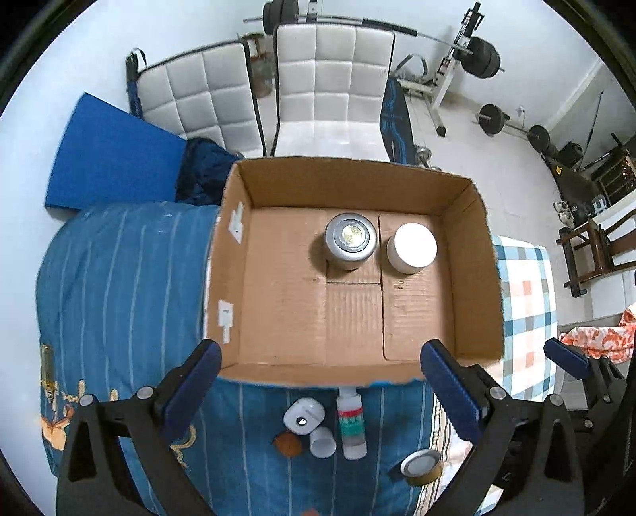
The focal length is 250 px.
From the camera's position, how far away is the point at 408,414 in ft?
0.950

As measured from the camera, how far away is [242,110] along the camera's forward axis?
23.87 inches

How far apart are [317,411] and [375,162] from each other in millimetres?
319

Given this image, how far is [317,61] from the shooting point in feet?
1.877

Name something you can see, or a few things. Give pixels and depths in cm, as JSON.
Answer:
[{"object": "cardboard box", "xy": [473, 278], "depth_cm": 28.8}, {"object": "white-lidded jar", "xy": [412, 247], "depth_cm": 31.1}, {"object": "blue striped cloth", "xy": [119, 278], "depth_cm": 30.3}, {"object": "silver metal can", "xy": [350, 240], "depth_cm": 29.8}]

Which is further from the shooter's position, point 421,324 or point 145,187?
point 145,187

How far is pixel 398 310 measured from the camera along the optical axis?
0.327 metres

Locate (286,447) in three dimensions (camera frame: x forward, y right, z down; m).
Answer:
(0.254, -0.043, 0.233)

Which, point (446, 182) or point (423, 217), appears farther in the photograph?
point (423, 217)

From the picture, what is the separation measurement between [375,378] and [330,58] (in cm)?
85.2

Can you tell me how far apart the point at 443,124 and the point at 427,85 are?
1.143 ft

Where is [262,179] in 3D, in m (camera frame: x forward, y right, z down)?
(0.295, -0.074, -0.115)

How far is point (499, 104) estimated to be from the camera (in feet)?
4.462

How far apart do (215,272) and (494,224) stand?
5.058 ft

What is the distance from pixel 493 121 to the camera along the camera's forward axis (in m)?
1.316

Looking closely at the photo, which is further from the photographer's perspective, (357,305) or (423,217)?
(423,217)

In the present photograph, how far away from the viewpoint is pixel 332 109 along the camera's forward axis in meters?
0.755

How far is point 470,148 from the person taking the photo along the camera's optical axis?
4.483 feet
